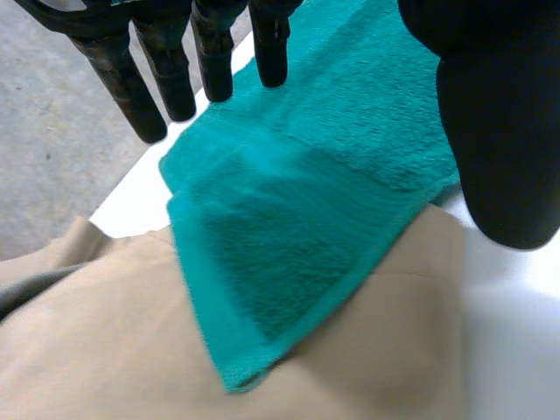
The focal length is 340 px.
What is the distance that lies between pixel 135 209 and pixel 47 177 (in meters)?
0.17

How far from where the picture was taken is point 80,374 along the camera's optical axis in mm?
129

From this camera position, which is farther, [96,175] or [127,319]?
[96,175]

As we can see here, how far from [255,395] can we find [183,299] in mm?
56

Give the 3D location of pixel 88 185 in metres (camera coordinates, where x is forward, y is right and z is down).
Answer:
(0.543, -0.306, -0.044)

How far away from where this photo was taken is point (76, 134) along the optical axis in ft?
1.71

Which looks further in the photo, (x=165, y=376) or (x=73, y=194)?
(x=73, y=194)

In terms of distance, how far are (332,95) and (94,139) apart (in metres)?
0.43

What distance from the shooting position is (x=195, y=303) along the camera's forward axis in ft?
0.48

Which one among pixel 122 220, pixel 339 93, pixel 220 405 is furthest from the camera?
pixel 122 220

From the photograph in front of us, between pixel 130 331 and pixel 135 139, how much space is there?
49.7 centimetres

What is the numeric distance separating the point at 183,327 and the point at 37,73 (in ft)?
1.71

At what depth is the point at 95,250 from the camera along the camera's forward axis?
0.878 feet

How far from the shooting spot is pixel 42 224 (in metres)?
0.52

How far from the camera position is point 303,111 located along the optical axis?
258 mm

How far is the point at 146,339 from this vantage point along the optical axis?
13.7cm

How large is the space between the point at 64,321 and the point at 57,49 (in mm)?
492

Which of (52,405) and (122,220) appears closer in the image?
(52,405)

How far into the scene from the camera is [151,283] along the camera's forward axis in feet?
0.54

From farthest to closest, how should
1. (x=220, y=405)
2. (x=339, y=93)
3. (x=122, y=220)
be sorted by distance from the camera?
(x=122, y=220) → (x=339, y=93) → (x=220, y=405)

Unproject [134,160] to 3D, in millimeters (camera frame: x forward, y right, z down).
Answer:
(575, -246, -88)

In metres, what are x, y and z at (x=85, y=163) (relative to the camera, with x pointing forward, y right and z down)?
(0.535, -0.307, -0.078)

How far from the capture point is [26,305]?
179 mm
